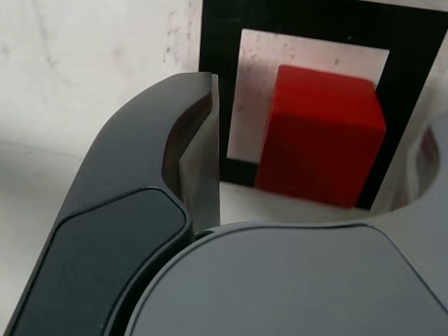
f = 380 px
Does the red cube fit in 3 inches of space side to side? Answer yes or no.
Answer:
Yes
